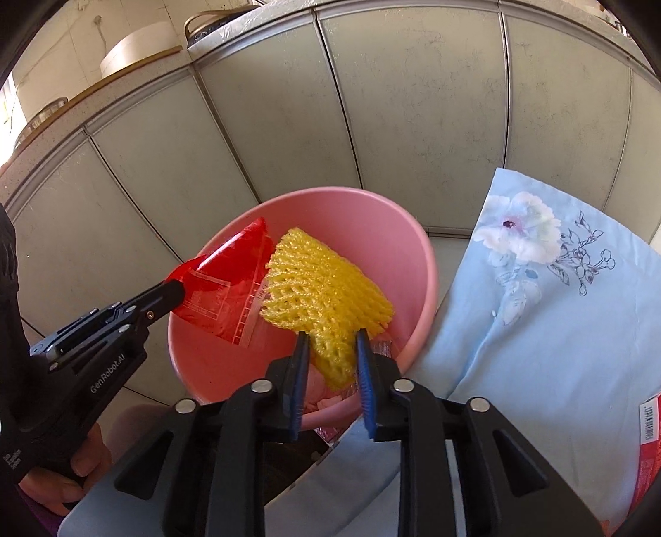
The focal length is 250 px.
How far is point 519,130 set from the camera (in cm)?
39.5

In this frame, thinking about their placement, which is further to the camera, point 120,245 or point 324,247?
point 120,245

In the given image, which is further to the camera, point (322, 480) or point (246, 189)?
point (246, 189)

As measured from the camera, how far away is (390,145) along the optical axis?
0.562 m

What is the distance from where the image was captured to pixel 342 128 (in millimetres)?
562

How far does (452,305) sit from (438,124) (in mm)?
520

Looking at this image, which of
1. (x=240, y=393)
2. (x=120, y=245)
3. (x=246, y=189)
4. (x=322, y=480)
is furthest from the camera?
(x=246, y=189)

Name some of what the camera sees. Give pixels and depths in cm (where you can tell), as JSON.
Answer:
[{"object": "yellow foam net", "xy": [326, 289]}, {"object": "pink bucket", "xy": [426, 264], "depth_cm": 16.0}, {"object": "tabletop", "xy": [537, 298], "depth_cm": 12.5}]

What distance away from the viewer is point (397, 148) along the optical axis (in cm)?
56.4

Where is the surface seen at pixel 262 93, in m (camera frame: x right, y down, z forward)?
(-0.177, -0.464, 0.520)

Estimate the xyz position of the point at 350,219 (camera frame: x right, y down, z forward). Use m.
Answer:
(0.019, -0.052, 0.247)

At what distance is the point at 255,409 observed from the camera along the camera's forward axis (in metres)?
0.065

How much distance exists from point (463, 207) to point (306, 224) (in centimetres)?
55.5

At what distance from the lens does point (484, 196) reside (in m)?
0.578

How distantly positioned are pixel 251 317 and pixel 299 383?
0.294 feet

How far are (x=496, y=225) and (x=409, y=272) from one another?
0.271ft

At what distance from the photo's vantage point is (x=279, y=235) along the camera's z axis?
0.278 metres

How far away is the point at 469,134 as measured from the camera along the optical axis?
46.4 centimetres
